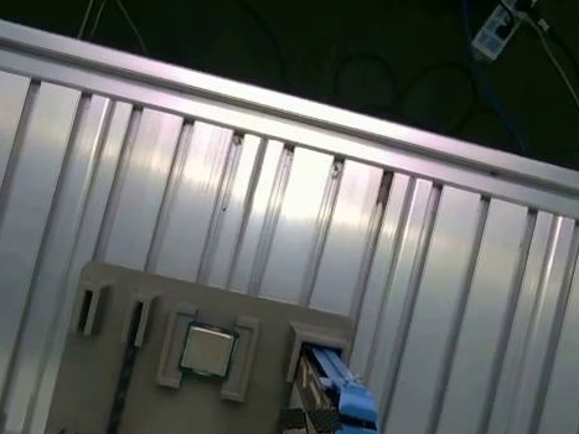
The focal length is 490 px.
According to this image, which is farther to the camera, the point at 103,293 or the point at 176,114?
the point at 176,114

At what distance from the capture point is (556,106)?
129.2 centimetres

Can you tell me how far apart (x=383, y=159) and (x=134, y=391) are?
258 mm

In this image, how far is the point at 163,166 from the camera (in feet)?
1.24

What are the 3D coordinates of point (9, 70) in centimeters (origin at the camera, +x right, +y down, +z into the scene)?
(-21.5, -11.2, 37.3)

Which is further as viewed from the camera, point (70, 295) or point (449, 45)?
point (449, 45)

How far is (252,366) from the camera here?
359 millimetres

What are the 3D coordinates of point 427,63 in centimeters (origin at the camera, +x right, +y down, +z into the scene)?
(34.7, -38.6, 126.7)

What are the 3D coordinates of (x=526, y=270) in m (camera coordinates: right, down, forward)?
(0.188, 0.043, 0.392)

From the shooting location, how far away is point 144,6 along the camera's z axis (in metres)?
1.23

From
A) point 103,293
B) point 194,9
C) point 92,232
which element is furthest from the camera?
point 194,9

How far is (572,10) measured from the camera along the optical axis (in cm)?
130.4

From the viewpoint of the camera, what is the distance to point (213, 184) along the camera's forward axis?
0.38 meters

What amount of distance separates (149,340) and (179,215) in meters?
0.10

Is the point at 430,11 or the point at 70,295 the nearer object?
the point at 70,295

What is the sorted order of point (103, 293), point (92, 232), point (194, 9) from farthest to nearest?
point (194, 9), point (92, 232), point (103, 293)

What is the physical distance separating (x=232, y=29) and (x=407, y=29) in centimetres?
44.0

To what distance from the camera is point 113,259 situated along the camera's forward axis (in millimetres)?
368

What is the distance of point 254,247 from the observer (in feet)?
1.24

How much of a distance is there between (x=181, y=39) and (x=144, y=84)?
36.29 inches

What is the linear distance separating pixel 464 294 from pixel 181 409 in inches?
9.23

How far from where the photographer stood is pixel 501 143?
1275 mm

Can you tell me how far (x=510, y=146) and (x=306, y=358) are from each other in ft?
3.74
